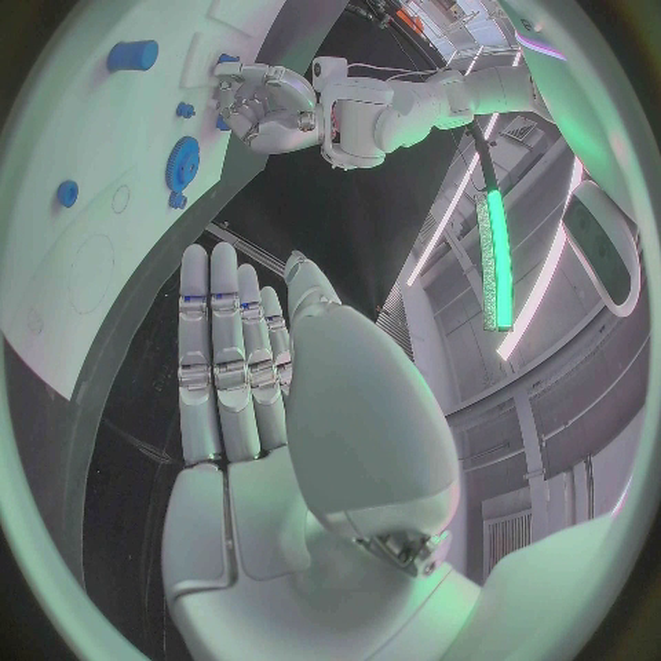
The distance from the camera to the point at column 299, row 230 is 107 cm.
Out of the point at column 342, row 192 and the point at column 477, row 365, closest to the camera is the point at column 342, row 192.
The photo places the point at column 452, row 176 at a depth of 259 cm.
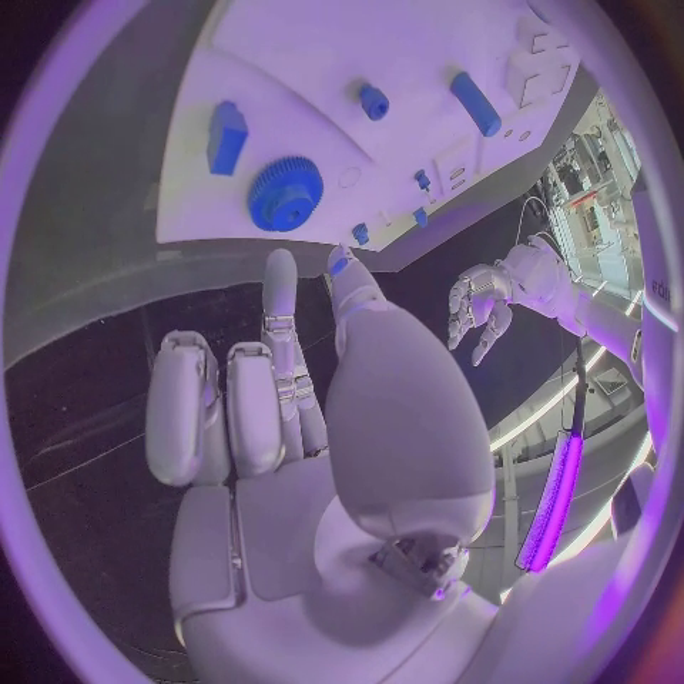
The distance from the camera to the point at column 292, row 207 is 13 cm.
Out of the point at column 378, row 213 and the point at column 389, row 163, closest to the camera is the point at column 389, row 163.
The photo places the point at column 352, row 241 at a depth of 30 cm.
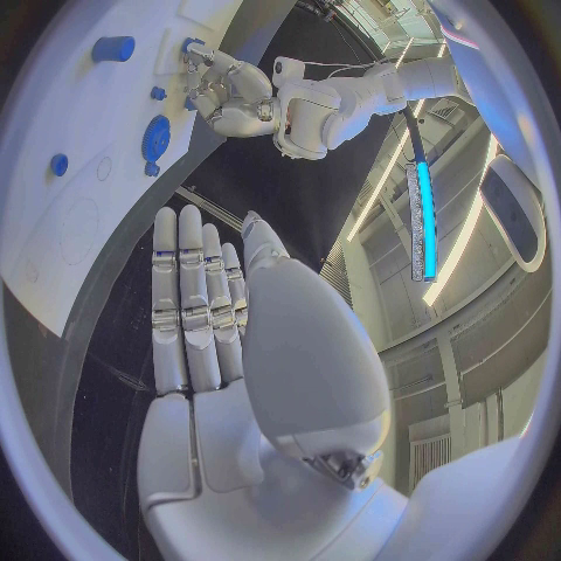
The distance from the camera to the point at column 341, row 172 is 112 cm.
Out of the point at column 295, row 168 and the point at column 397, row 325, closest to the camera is the point at column 295, row 168.
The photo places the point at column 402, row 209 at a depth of 227 cm.
